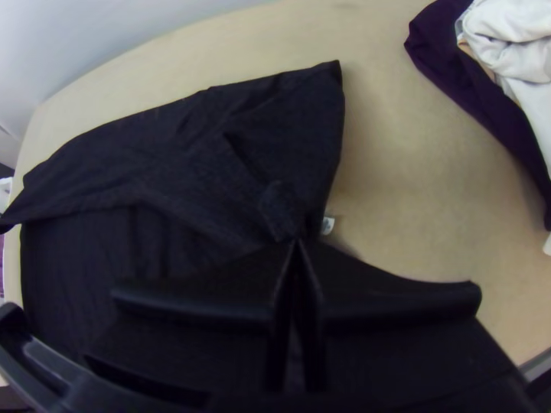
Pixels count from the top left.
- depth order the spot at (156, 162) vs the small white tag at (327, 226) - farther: The spot at (156, 162).
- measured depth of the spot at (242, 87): 26.1 cm.
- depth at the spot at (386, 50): 24.2 cm.
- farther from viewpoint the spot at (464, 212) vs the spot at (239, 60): The spot at (239, 60).
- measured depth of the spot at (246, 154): 24.0 cm.
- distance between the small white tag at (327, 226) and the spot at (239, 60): 23.2 cm.
